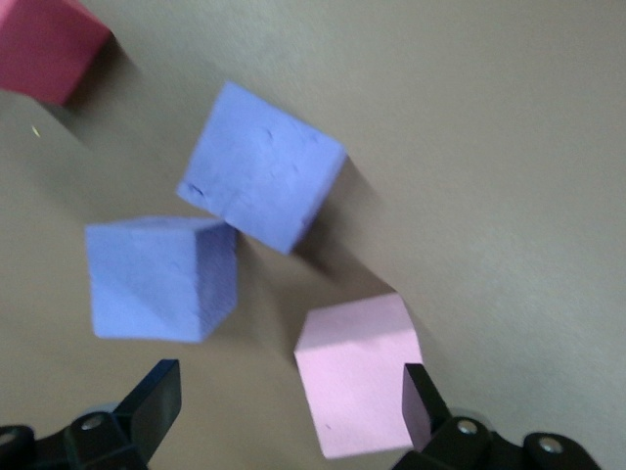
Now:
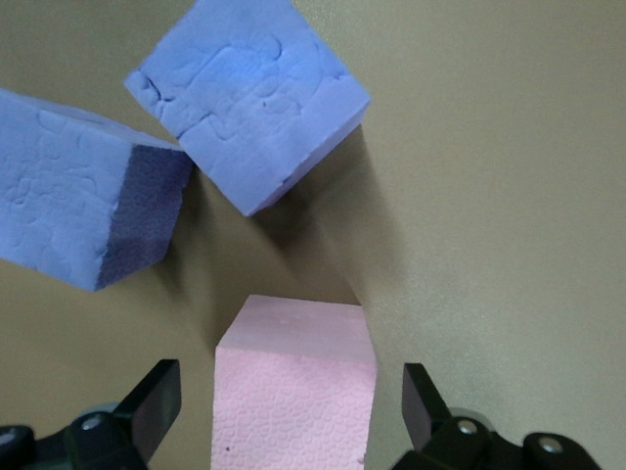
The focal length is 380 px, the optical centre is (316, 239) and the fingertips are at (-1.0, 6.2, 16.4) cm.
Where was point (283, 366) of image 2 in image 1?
[348, 353]
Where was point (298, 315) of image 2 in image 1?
[349, 314]
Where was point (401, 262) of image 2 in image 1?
[419, 249]
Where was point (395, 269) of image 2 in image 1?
[416, 256]
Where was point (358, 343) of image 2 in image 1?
[401, 320]
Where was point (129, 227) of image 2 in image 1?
[208, 289]
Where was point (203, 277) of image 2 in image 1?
[269, 309]
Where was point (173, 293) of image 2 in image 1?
[252, 327]
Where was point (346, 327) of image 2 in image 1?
[389, 311]
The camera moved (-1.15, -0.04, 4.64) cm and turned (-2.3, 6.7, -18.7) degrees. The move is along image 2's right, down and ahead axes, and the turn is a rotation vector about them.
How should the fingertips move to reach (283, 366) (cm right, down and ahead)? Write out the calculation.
Same point in image 1: (348, 353)
Lens distortion: small
Without the rotation = (348, 353) rotated by (2.3, -6.7, 18.7) degrees = (269, 334)
Shift in y = 334 - 366 = -32 px
Pixels from centre = 334 - 239 = 95 px
Depth = (focal length × move down - pixels from centre × move ahead) / shift = (380 × (-0.04) - 95 × 4.64) / (-32) = (-15.2 - 440.8) / (-32) = -456 / (-32) = 14.2 cm
Right of the camera = (x - centre x) × depth / focal length = (283 - 316) × 14.2 / 380 = -1.2 cm
Down from the camera = (y - centre y) × depth / focal length = (366 - 239) × 14.2 / 380 = 4.7 cm
Offset = (right, down, depth) - fingertips = (-1.2, 4.7, 14.2) - (-1.0, 6.2, 16.4) = (-0.2, -1.5, -2.2) cm
Between the fingers? maybe
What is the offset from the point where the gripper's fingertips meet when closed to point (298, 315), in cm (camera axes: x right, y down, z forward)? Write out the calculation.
Same point in image 1: (349, 314)
Lens distortion: small
Without the rotation = (349, 314) rotated by (2.3, -6.7, 18.7) degrees = (282, 298)
Shift in y = 298 - 315 = -17 px
Pixels from centre = 298 - 239 = 59 px
Depth = (focal length × move down - pixels from centre × move ahead) / shift = (380 × (-0.04) - 59 × 4.64) / (-17) = (-15.2 - 273.76) / (-17) = -288.96 / (-17) = 17.0 cm
Right of the camera = (x - centre x) × depth / focal length = (298 - 316) × 17.0 / 380 = -0.8 cm
Down from the camera = (y - centre y) × depth / focal length = (315 - 239) × 17.0 / 380 = 3.4 cm
Offset = (right, down, depth) - fingertips = (-0.8, 3.4, 17.0) - (-1.0, 6.2, 16.4) = (0.2, -2.8, 0.6) cm
Between the fingers? no
